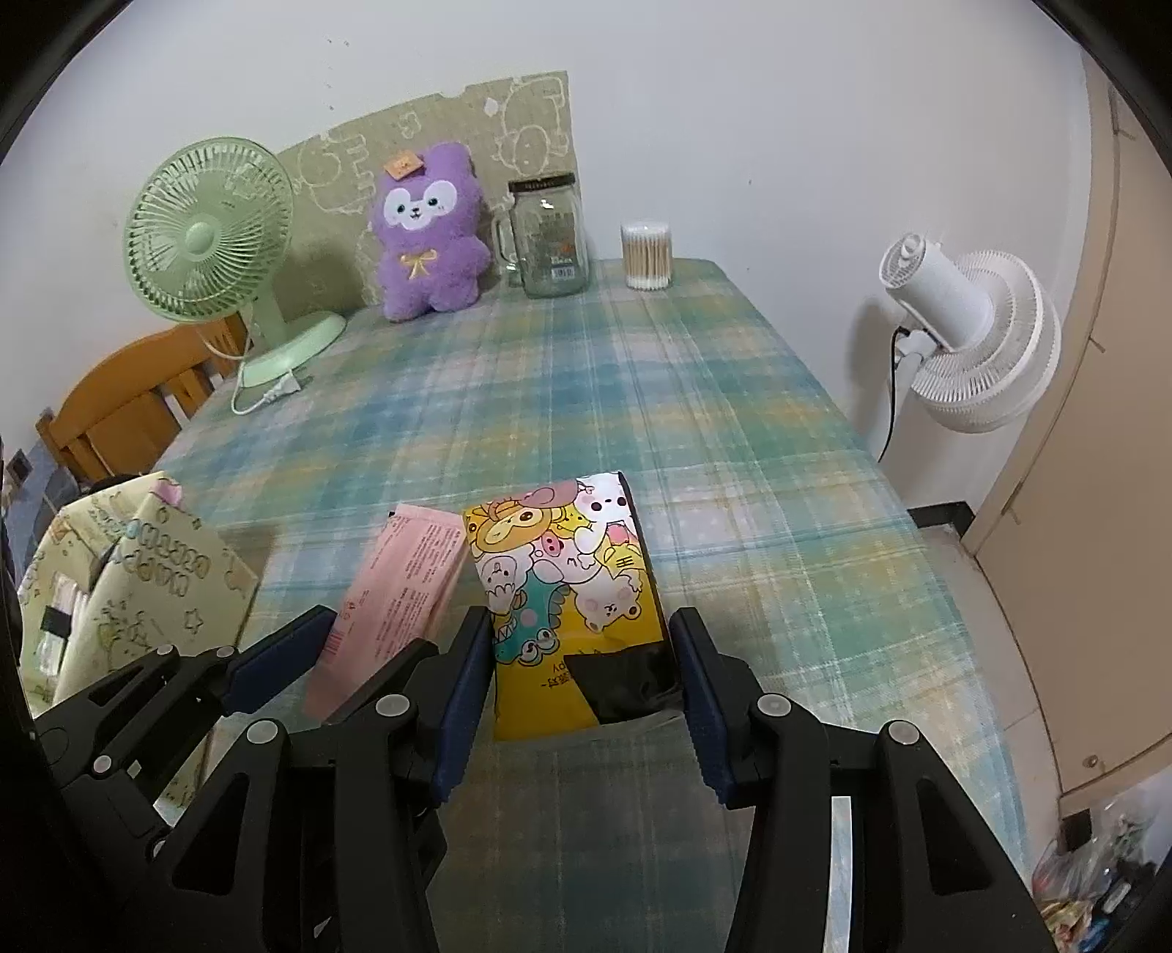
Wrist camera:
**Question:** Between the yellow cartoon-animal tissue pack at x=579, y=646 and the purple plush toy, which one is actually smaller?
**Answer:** The yellow cartoon-animal tissue pack.

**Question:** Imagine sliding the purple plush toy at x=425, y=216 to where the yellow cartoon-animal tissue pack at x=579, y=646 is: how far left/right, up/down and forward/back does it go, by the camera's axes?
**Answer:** Right: 7.0 inches; down: 14.3 inches; back: 12.3 inches.

